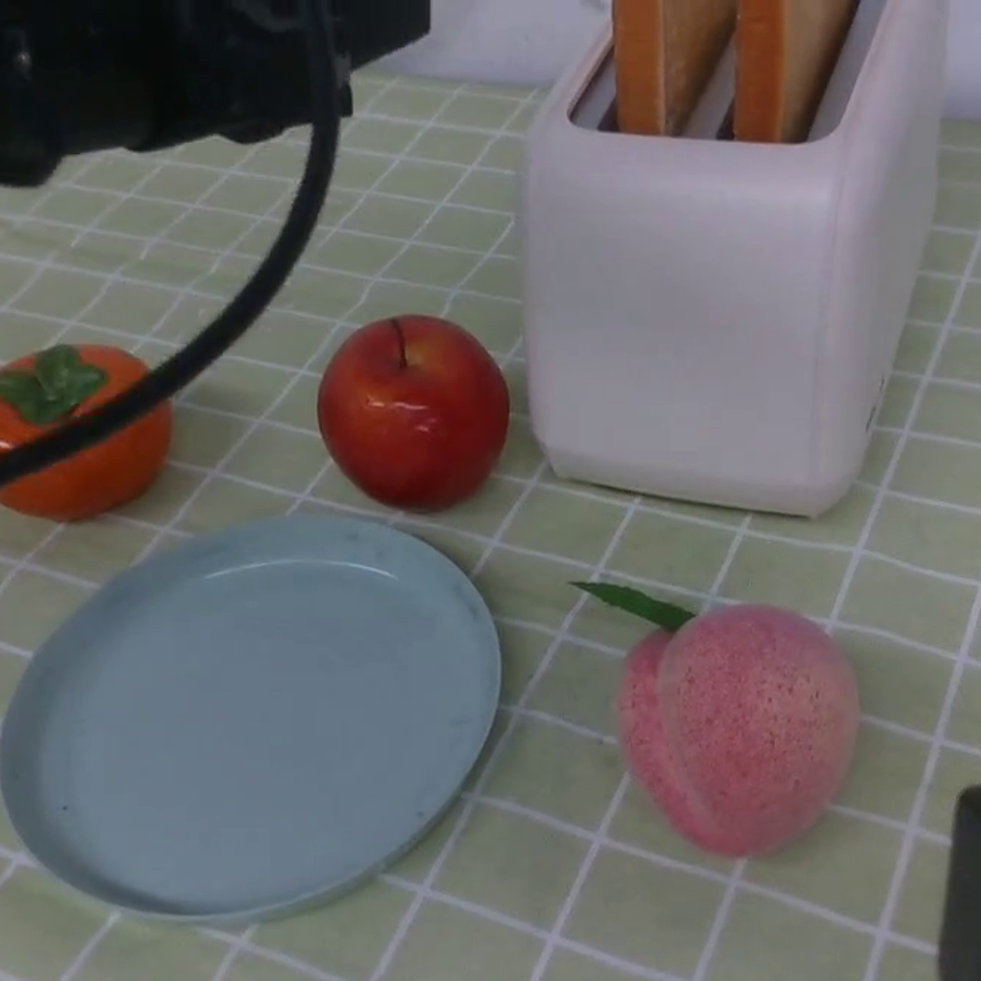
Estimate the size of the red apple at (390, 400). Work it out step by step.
Physical span ≈ 8.0 cm
Opposite edges: (326, 368), (499, 455)
Span in the image = √((499 − 326)² + (455 − 368)²) = 194 px
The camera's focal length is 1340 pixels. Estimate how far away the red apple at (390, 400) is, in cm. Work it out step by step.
Distance = focal length × physical span / span in the image = 1340 × 8.0 / 194 = 55.3 cm
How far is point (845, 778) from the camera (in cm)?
46.3
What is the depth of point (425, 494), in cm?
55.7
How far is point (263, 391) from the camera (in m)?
0.660
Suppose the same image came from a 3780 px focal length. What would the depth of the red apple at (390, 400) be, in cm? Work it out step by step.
Distance = focal length × physical span / span in the image = 3780 × 8.0 / 194 = 155.9 cm
